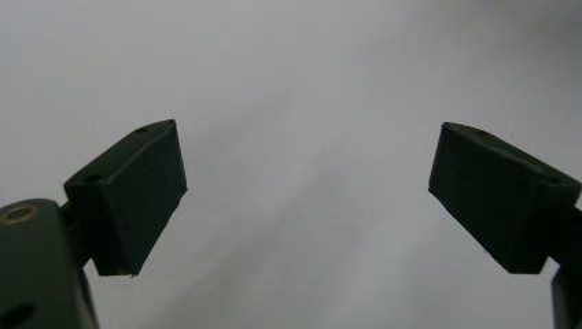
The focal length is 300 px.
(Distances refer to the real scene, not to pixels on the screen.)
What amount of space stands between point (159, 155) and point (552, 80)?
305 millimetres

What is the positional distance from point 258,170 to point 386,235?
0.261 ft

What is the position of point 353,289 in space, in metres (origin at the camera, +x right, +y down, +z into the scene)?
(0.030, 0.061, 0.144)

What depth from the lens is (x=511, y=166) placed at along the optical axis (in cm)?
7.0

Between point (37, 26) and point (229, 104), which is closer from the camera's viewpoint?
point (229, 104)

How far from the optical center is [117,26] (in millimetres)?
230

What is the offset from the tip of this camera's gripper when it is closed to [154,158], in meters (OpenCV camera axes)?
(-0.041, 0.003, -0.028)

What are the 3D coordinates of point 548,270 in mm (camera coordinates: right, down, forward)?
(136, 56, 156)

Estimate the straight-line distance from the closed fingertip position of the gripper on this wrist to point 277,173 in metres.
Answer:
0.068

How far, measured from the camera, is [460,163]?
0.087m

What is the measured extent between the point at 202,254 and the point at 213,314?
2.8 centimetres

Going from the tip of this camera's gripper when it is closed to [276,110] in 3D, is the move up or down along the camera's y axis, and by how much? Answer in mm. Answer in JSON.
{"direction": "up", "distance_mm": 32}

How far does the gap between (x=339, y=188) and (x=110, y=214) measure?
128 millimetres

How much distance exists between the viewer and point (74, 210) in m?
0.065

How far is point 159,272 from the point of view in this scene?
0.461ft

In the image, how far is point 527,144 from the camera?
20.3 centimetres

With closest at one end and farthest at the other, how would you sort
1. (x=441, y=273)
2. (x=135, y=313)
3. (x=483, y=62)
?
(x=135, y=313)
(x=441, y=273)
(x=483, y=62)

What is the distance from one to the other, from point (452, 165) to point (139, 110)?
18.0 centimetres

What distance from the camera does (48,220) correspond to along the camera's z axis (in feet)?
0.198

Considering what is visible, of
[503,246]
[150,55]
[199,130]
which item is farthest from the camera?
[150,55]

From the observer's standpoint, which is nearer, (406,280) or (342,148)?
(406,280)

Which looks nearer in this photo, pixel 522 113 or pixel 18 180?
pixel 18 180

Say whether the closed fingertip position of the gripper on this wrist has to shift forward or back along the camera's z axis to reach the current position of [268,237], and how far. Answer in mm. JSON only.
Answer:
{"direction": "forward", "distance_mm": 46}

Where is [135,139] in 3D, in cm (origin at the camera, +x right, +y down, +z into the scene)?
(-4.3, -0.7, 8.1)

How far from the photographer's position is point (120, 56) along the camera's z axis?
0.701ft

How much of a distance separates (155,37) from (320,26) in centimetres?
13.2

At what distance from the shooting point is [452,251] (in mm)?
158
